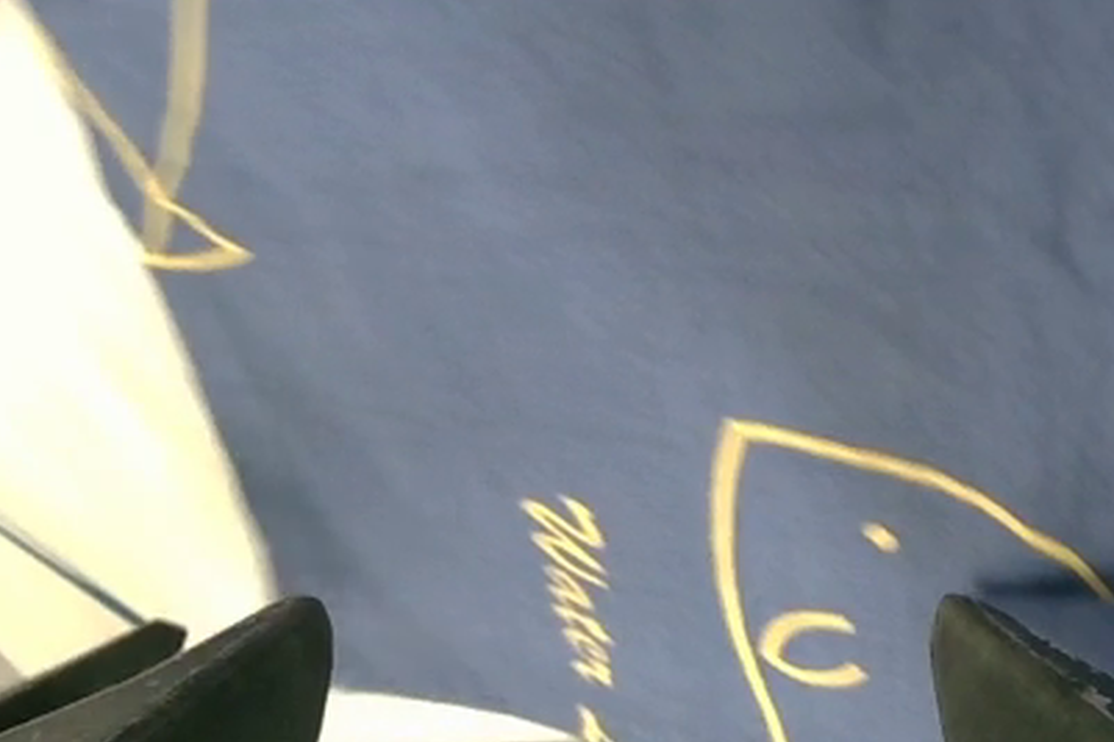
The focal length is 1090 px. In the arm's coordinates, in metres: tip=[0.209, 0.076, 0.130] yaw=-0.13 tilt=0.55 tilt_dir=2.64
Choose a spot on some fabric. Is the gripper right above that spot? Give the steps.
Fabric: pixel (751, 218)
Spot straight below the gripper: (912, 249)
Gap right in the image ≈ -0.038 m
Gap up in the image ≈ -0.003 m
Image right, in the arm's axes = (cos(yaw), sin(yaw)) = (cos(-0.13), sin(-0.13)) = (0.992, -0.130)
Image up, in the arm's axes = (-sin(yaw), cos(yaw)) = (0.130, 0.992)
Move = gap right × image right + gap up × image up = -0.038 × (0.992, -0.130) + (-0.003) × (0.130, 0.992) = (-0.038, 0.002) m
New position = tip + move = (0.209, 0.076) + (-0.038, 0.002) = (0.171, 0.078) m
Length of the move = √((-0.038)² + 0.002²) = 0.038 m
Lined up (within 0.02 m)? 0.038 ≥ 0.02, so no
